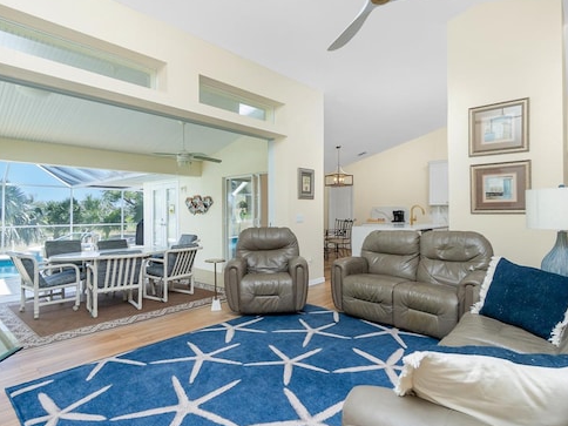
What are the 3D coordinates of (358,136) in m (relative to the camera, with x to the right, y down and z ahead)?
(1.72, -1.77, 7.84)

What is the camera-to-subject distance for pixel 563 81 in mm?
3364

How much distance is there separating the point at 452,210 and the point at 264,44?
119 inches

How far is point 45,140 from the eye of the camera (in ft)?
19.4

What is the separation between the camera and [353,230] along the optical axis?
20.3 ft

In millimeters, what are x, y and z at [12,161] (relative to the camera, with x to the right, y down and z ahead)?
(-4638, -881, 5667)

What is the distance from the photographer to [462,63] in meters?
3.88

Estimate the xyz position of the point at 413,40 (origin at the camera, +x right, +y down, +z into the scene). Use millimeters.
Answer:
(1635, -2180, 4300)

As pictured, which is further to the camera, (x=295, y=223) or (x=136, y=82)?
(x=295, y=223)

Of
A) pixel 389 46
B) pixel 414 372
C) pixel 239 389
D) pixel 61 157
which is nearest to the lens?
pixel 414 372

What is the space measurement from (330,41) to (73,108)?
3854 millimetres

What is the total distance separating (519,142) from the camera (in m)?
3.51

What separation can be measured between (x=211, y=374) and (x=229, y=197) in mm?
5268

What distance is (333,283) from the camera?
3.80m

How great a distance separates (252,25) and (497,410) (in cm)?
397

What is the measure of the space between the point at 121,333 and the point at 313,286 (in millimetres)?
2829

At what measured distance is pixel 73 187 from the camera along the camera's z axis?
804 centimetres

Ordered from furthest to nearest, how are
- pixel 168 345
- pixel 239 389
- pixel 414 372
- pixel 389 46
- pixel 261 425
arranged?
pixel 389 46
pixel 168 345
pixel 239 389
pixel 261 425
pixel 414 372

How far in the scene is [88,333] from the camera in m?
3.26

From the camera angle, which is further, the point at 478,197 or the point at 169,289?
the point at 169,289

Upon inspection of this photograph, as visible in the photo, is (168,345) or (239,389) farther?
(168,345)

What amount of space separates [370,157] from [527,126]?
644cm

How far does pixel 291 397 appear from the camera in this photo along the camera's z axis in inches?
82.9
